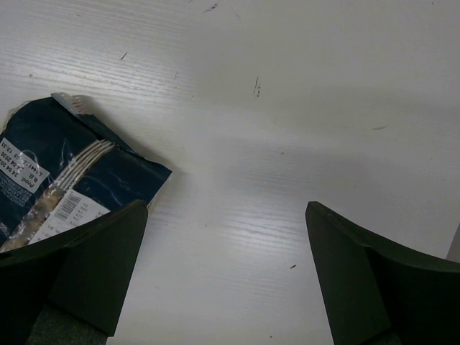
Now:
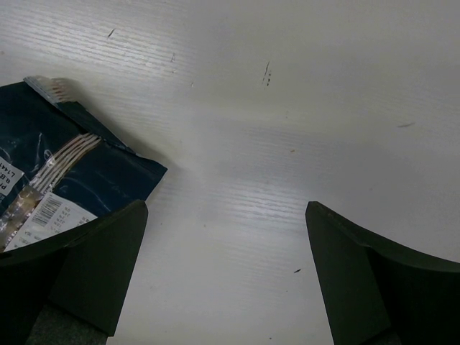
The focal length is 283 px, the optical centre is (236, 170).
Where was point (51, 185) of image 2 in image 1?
[72, 183]
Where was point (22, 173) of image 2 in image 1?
[48, 173]
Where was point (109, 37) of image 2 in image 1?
[122, 60]
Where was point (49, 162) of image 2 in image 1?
[71, 163]
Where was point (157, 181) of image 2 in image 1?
[163, 181]
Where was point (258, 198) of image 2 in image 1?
[253, 197]
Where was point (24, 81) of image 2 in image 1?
[52, 96]
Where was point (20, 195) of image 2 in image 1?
[45, 193]
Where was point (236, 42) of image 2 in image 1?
[229, 61]
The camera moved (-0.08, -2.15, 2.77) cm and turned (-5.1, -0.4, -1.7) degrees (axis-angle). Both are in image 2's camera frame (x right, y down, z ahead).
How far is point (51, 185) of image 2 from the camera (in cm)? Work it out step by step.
Match in image 1: (72, 183)
Lens distortion: small
Without the rotation = (72, 183) rotated by (5.1, 0.4, 1.7) degrees = (75, 153)
Disparity in y = 153 - 185 = -32 px
Pixels from centre = 153 - 170 = -17 px
Depth = (focal length · move down - pixels from centre · move ahead) / disparity = (283 · (-2.15) - (-17) · 2.77) / (-32) = (-608.45 - (-47.09)) / (-32) = -561.36 / (-32) = 17.5 cm
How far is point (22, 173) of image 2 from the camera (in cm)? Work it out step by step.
Match in image 1: (48, 173)
Lens distortion: small
Without the rotation = (48, 173) rotated by (5.1, 0.4, 1.7) degrees = (50, 142)
Disparity in y = 142 - 173 = -31 px
Pixels from centre = 142 - 170 = -28 px
Depth = (focal length · move down - pixels from centre · move ahead) / disparity = (283 · (-2.15) - (-28) · 2.77) / (-31) = (-608.45 - (-77.56)) / (-31) = -530.89 / (-31) = 17.1 cm
